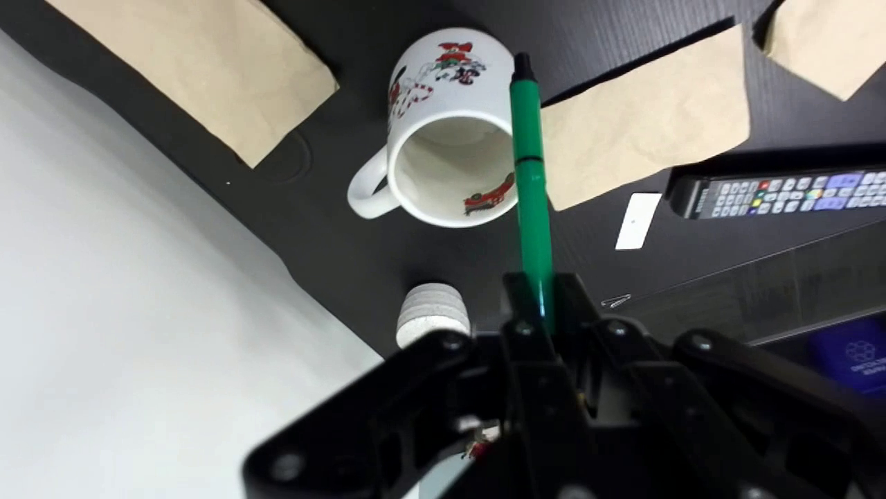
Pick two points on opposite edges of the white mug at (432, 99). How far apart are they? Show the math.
Physical span ~ 13.1 cm
Edges: (432, 33), (432, 223)
Span in pixels = 223 - 33 = 190 px
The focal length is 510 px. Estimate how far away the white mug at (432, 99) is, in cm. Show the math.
Depth = focal length * physical span / span in pixels = 510 * 13.1 / 190 = 35.2 cm
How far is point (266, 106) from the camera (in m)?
0.379
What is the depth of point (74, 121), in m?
0.432
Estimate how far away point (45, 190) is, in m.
0.419
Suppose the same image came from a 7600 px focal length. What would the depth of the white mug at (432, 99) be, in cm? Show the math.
Depth = focal length * physical span / span in pixels = 7600 * 13.1 / 190 = 524.0 cm
